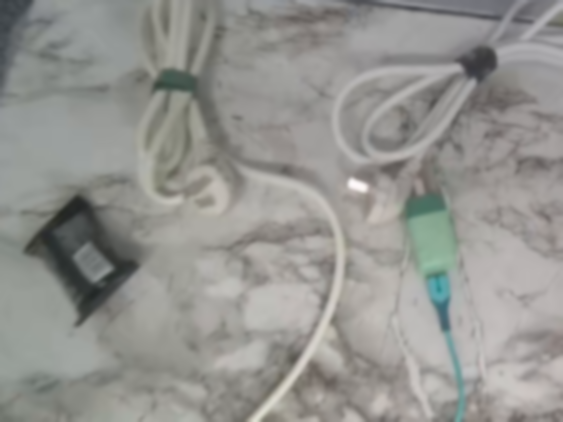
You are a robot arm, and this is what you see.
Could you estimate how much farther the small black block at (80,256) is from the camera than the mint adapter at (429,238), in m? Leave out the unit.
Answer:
0.068
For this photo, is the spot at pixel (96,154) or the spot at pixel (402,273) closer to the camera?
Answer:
spot at pixel (402,273)
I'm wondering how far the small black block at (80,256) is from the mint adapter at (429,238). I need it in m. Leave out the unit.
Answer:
0.238
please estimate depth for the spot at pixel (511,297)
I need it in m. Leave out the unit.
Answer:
0.261
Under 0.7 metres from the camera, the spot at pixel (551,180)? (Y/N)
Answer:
Y
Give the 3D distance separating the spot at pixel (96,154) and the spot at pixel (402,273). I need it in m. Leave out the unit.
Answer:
0.250
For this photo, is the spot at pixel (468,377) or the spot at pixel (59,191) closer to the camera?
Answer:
spot at pixel (468,377)
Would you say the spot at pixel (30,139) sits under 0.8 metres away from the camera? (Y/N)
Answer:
Y
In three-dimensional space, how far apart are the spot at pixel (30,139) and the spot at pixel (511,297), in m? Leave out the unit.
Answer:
0.382
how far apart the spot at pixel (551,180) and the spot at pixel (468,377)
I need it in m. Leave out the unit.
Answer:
0.147
